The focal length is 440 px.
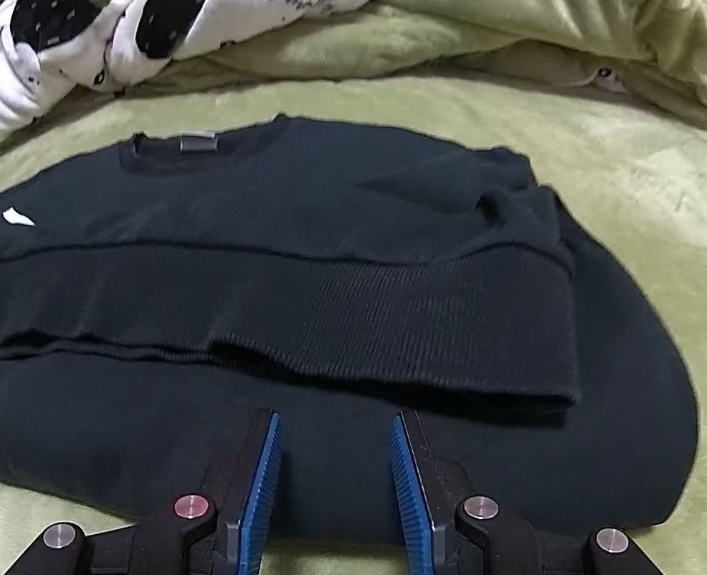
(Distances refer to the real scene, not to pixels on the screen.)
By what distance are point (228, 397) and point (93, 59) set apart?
58.5 cm

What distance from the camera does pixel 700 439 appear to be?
0.154 metres

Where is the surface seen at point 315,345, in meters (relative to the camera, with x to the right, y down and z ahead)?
(-0.013, 0.020, 0.150)

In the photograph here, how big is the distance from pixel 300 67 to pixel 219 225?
379 mm

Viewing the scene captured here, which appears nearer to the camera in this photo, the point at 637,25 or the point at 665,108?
the point at 637,25

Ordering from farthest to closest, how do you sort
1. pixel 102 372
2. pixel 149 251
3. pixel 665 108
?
pixel 665 108 > pixel 149 251 > pixel 102 372

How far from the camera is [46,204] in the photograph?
0.324 meters

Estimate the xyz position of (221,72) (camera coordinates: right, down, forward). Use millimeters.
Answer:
(-170, -286, 518)

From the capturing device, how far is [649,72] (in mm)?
452

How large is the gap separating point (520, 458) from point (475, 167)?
0.644 ft

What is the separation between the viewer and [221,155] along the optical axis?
1.166 feet

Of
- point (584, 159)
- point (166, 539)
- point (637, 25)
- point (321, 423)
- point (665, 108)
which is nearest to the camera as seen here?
point (166, 539)

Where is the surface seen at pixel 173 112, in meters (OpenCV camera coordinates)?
(-0.216, -0.215, 0.475)

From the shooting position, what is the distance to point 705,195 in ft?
1.026

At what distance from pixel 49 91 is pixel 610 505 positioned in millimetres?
720

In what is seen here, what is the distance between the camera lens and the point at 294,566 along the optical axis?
5.31 inches

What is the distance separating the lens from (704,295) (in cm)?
22.2

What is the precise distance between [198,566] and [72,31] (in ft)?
2.092

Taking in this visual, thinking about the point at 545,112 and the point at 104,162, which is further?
the point at 545,112

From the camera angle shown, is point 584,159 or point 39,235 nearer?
point 39,235

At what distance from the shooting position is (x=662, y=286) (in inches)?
9.02

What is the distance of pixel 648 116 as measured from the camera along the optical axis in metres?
0.450

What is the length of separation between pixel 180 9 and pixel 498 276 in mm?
514
